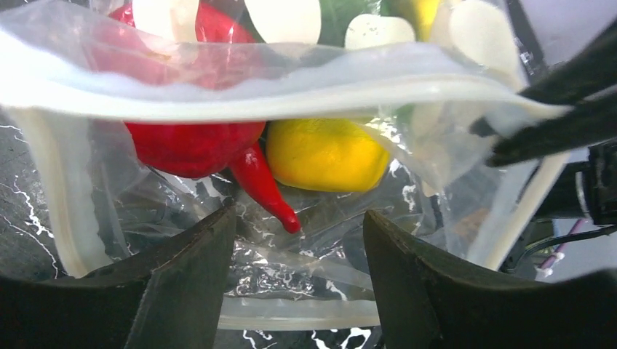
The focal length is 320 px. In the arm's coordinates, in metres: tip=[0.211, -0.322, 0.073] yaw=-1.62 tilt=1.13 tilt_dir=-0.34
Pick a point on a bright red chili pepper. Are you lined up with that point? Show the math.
Bright red chili pepper: pixel (193, 149)
Spot straight below the gripper: (249, 218)
Error right in the image: about -0.052 m
Error up in the image: about 0.022 m
Image right, in the arm's axes = (cos(yaw), sin(yaw)) = (cos(-1.62), sin(-1.62)) = (-0.049, -0.999)
Image up, in the arm's axes = (-sin(yaw), cos(yaw)) = (0.999, -0.049)
Move = error right * image right + error up * image up = -0.052 * (-0.049, -0.999) + 0.022 * (0.999, -0.049) = (0.025, 0.051) m
Target = tip + move = (0.211, -0.322) + (0.025, 0.051) = (0.236, -0.271) m
Length of the move = sqrt(0.025^2 + 0.051^2) = 0.057 m
Lined up (within 0.02 m)? 0.057 >= 0.02, so no
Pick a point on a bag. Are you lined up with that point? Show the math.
Bag: pixel (125, 222)
Spot straight below the gripper: (249, 218)
Error right in the image: about -0.070 m
Error up in the image: about -0.003 m
Image right, in the arm's axes = (cos(yaw), sin(yaw)) = (cos(-1.62), sin(-1.62)) = (-0.049, -0.999)
Image up, in the arm's axes = (-sin(yaw), cos(yaw)) = (0.999, -0.049)
Move = error right * image right + error up * image up = -0.070 * (-0.049, -0.999) + (-0.003) * (0.999, -0.049) = (0.000, 0.070) m
Target = tip + move = (0.211, -0.322) + (0.000, 0.070) = (0.211, -0.252) m
Length of the move = sqrt(0.000^2 + 0.070^2) = 0.070 m
Lined up (within 0.02 m)? 0.070 >= 0.02, so no
